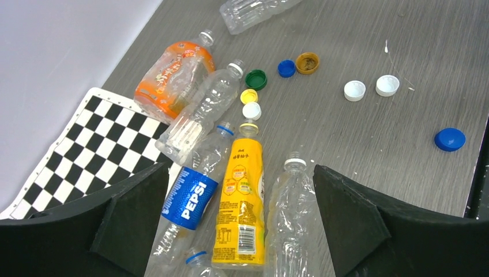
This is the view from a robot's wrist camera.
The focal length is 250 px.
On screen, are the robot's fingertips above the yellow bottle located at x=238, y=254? Yes.
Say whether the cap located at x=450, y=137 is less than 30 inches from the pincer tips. Yes.
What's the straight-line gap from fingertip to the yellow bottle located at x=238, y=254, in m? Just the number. 0.176
